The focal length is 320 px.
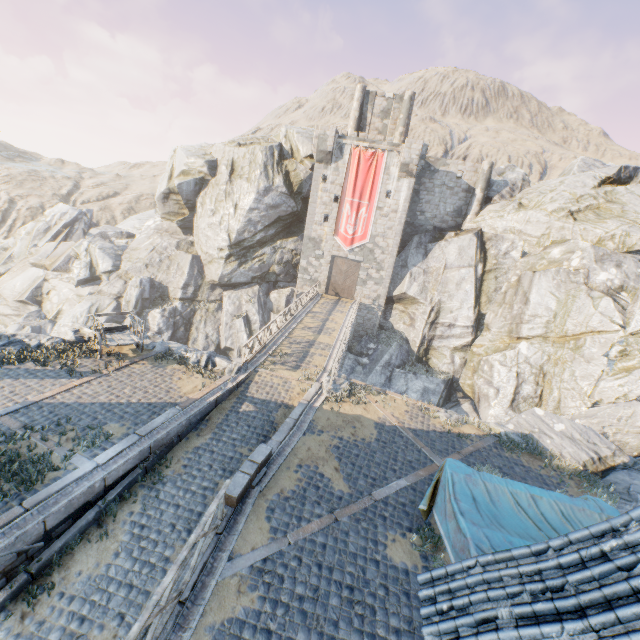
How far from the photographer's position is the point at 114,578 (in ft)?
25.2

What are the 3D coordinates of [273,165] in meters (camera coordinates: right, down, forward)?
(-4.57, -15.17, 31.42)

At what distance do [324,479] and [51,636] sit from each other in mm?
6748

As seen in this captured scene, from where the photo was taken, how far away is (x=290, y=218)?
3269 centimetres

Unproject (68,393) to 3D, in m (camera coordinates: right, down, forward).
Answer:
(-8.98, 2.62, 11.42)

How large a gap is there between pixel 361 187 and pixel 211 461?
84.2 ft

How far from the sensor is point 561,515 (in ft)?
19.6

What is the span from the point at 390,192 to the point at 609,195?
17.2 meters

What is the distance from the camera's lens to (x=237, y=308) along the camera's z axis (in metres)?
33.2

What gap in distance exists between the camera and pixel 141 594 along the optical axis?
7.48 meters

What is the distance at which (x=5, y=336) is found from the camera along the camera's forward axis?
1356 cm

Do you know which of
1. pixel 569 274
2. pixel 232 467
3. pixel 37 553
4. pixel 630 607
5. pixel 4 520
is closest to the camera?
pixel 630 607

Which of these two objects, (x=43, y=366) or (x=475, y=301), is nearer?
(x=43, y=366)

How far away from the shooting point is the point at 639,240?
21.9 meters

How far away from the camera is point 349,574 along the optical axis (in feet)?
23.8

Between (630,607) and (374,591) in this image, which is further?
(374,591)

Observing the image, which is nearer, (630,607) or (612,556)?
(630,607)

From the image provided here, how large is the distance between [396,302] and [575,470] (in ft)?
68.8

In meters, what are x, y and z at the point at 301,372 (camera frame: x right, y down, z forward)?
(-0.91, 2.58, 15.74)

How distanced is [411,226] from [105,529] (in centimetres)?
3142

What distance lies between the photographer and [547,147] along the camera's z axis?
61500 millimetres

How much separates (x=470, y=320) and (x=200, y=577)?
2615 cm

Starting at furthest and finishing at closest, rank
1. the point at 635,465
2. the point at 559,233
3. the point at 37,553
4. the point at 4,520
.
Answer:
the point at 559,233, the point at 635,465, the point at 37,553, the point at 4,520
